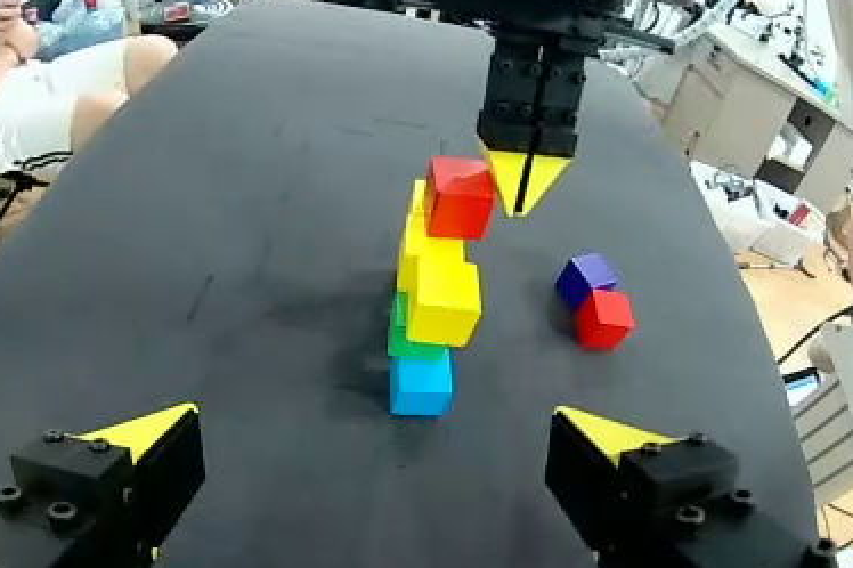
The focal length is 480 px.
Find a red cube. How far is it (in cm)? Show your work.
Location: (459, 199)
Opposite edges: (460, 158), (460, 238)
Span in the image = 238 - 158 = 80 px
Real span: about 4.1 cm
Distance = focal length * real span / span in the image = 480 * 4.1 / 80 = 24.6 cm
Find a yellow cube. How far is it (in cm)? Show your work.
Location: (445, 297)
Opposite edges: (441, 342), (448, 258)
Span in the image = sqrt((448 - 441)^2 + (342 - 258)^2) = 84 px
Real span: about 4.1 cm
Distance = focal length * real span / span in the image = 480 * 4.1 / 84 = 23.4 cm
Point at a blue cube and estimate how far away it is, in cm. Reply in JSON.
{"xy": [420, 377], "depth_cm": 25.3}
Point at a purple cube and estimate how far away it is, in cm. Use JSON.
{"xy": [587, 272], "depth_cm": 32.9}
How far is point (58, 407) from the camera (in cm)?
22.8
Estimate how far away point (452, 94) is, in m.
0.564
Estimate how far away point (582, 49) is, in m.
0.191
